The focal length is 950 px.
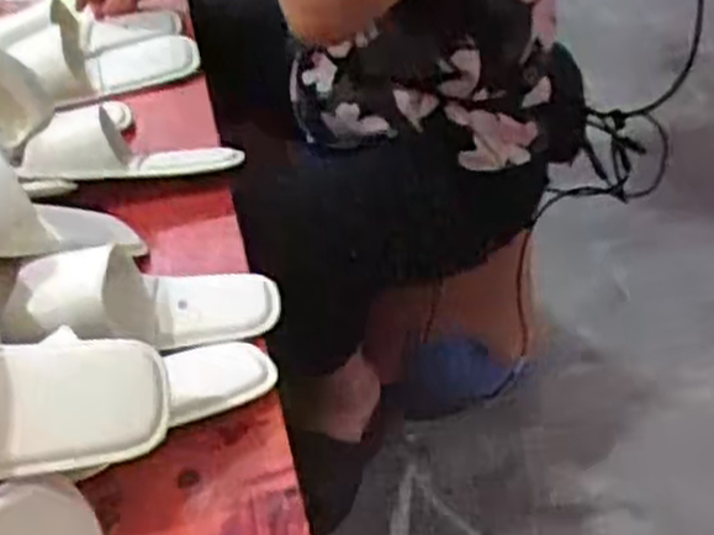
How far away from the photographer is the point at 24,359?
553 mm

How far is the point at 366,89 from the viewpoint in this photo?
940 mm

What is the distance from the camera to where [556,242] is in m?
1.329

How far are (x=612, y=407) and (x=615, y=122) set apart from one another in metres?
0.394

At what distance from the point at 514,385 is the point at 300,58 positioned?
1.603 ft

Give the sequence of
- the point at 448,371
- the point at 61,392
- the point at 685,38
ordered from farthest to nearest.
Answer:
the point at 685,38
the point at 448,371
the point at 61,392

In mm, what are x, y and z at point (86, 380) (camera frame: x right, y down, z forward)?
(-158, 66, 554)

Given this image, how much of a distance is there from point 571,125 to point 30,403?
63.6 centimetres

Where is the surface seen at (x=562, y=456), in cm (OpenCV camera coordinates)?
(24.5, 22.5, 112.7)

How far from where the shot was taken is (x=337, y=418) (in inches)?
45.50

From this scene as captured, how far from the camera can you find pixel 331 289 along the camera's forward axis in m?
1.075

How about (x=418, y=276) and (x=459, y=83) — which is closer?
(x=459, y=83)

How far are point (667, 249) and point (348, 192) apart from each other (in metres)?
0.597

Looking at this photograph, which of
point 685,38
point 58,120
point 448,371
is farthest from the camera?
point 685,38

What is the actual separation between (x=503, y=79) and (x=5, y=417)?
663 millimetres

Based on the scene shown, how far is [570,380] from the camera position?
47.27 inches

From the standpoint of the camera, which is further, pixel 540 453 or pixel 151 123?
pixel 540 453

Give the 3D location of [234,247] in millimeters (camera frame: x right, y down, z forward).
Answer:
(-101, -17, 781)

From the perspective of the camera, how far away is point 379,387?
115.0cm

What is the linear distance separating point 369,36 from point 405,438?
0.534 m

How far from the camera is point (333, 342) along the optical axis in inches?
44.18

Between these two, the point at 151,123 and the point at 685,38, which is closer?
the point at 151,123

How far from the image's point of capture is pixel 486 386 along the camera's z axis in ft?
3.846
